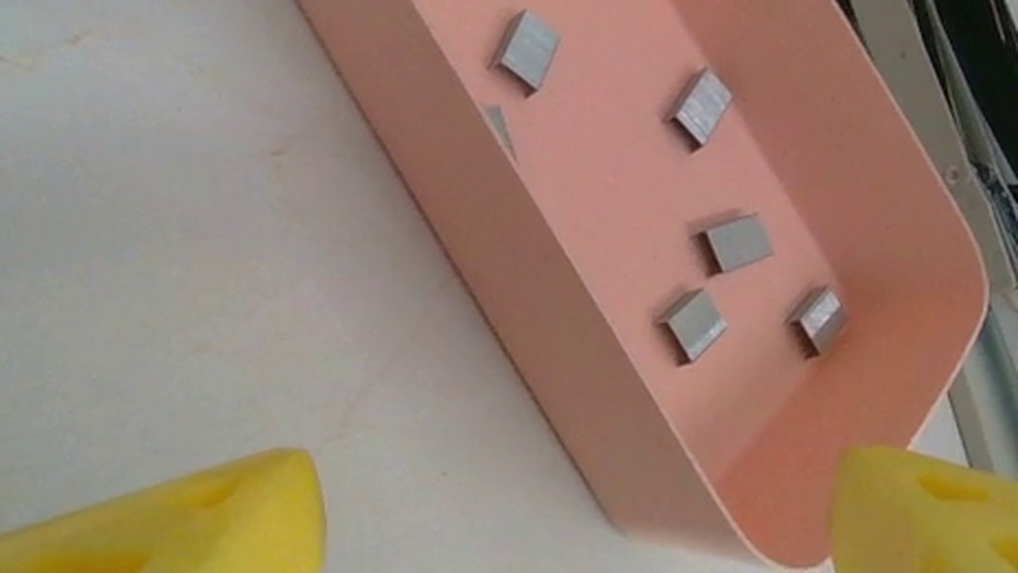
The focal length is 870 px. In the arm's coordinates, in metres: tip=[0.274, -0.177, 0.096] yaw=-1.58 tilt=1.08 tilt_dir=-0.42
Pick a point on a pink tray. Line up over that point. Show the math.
Pink tray: at (433, 161)
Going straight down, the gripper lands at: (305, 546)
Offset right in the image ≈ 0.009 m
Offset up in the image ≈ 0.071 m
Image right, in the arm's axes = (cos(yaw), sin(yaw)) = (cos(-1.58), sin(-1.58)) = (-0.009, -1.000)
Image up, in the arm's axes = (-sin(yaw), cos(yaw)) = (1.000, -0.009)
Move = offset right × image right + offset up × image up = 0.009 × (-0.009, -1.000) + 0.071 × (1.000, -0.009) = (0.071, -0.010) m
Target = tip + move = (0.274, -0.177) + (0.071, -0.010) = (0.345, -0.187) m
Distance to move = √(0.071² + (-0.010)²) = 0.072 m
Already lined up (within 0.02 m)? 0.072 ≥ 0.02, so no
